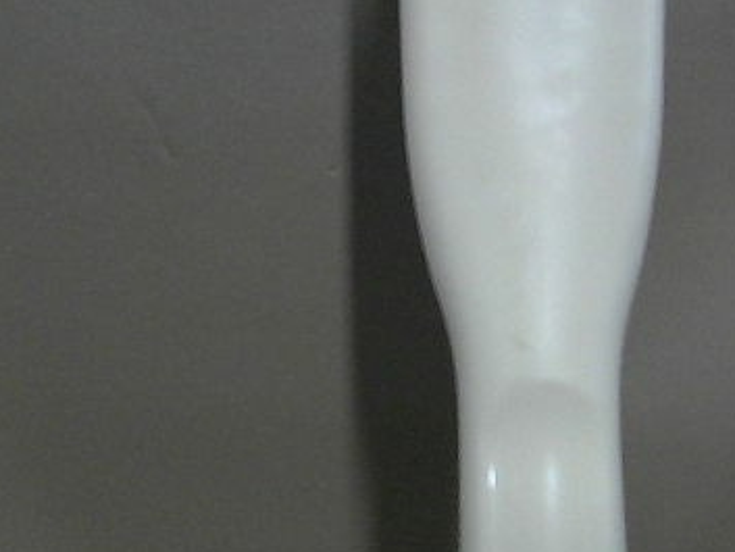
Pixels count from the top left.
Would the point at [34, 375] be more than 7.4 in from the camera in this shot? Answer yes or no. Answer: yes
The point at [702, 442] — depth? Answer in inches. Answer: Its depth is about 11.0 in.
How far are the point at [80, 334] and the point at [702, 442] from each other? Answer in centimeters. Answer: I get 18.3 cm.
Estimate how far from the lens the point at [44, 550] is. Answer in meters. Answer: About 0.294 m.
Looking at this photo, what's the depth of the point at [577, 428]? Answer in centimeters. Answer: Roughly 15.8 cm from the viewpoint.
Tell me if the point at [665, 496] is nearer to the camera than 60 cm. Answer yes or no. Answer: yes
